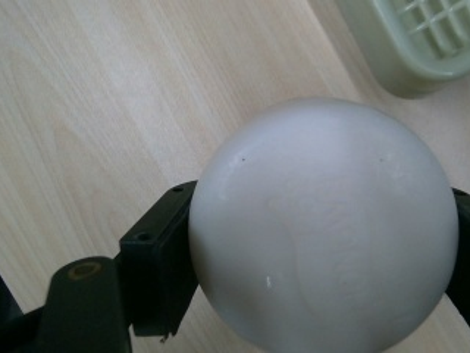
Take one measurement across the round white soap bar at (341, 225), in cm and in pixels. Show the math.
Actual size: about 6.2 cm
Edge pixels: (190, 225), (457, 225)
Apparent size = 457 - 190 = 267 px
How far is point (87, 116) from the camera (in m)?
0.161
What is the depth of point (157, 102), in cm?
15.9
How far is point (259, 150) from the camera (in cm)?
6.8
